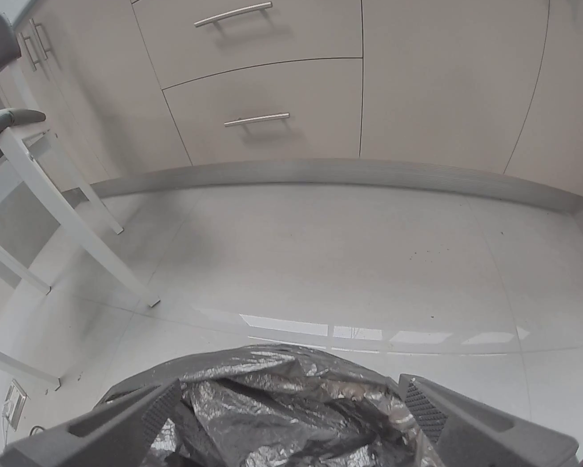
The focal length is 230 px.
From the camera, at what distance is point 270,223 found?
579 millimetres

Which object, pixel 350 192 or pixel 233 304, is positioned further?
pixel 350 192

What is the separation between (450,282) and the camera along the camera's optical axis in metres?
0.401

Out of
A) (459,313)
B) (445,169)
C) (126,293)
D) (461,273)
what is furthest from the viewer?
(445,169)

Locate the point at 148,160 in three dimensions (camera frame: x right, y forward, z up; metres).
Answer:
(-0.436, 0.631, 0.237)

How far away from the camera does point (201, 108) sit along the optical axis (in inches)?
19.80

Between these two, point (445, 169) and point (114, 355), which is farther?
point (445, 169)

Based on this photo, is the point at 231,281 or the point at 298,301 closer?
the point at 298,301

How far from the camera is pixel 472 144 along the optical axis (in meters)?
0.437

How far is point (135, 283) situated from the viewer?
387 millimetres

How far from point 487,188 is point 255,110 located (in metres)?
0.657

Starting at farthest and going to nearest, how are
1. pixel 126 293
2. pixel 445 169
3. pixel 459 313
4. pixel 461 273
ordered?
pixel 445 169, pixel 126 293, pixel 461 273, pixel 459 313

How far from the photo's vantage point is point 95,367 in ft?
1.120

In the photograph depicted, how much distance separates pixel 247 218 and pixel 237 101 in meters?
0.286

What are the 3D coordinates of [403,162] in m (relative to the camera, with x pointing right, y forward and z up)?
(0.283, 0.553, 0.186)

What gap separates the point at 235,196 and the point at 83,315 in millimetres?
540

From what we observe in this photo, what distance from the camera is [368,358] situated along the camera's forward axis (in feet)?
1.074

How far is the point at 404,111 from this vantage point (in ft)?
1.427

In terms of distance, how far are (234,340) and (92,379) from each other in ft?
1.106

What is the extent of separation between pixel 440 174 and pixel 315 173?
0.340 m

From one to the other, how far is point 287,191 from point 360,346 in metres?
0.462

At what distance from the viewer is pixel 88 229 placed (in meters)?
0.287

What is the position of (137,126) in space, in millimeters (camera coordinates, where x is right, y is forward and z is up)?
(-425, 548, 312)
